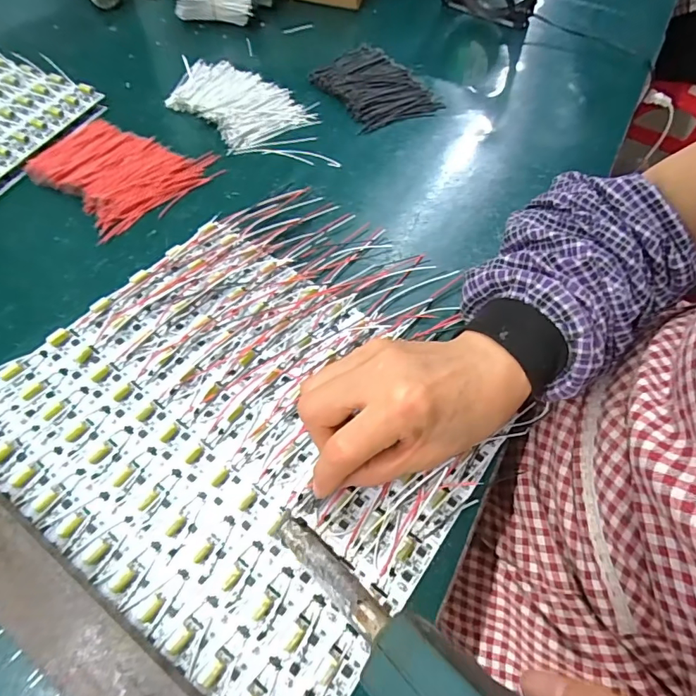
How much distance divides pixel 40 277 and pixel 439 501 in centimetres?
34.2

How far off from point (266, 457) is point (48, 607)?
12.7cm

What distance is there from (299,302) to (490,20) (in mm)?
518

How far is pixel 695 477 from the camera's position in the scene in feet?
0.70

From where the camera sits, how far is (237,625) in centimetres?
24.6

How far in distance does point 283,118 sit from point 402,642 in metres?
0.47

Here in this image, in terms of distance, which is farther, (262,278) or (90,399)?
(262,278)

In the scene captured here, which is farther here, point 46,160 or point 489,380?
point 46,160

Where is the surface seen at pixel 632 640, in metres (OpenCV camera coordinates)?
(0.186, 0.191, 0.302)

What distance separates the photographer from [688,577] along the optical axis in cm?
21.9

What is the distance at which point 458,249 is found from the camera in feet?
1.29

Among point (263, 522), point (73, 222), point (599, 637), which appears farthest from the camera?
point (73, 222)

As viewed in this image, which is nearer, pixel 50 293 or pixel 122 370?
pixel 122 370

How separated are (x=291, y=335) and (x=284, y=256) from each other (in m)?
0.08

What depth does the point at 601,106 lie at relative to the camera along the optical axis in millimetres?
509

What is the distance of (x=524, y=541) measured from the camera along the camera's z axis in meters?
0.35

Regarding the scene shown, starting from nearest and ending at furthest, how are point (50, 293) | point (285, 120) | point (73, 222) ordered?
point (50, 293) → point (73, 222) → point (285, 120)

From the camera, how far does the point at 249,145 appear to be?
459 mm

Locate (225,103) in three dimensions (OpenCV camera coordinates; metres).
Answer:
(-0.125, -0.252, 0.474)

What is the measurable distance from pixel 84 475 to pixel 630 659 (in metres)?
0.36

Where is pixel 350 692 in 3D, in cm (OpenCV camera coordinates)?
(0.1, 17.0, 23.3)

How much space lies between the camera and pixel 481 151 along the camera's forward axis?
0.46 metres

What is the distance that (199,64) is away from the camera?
52.5 centimetres
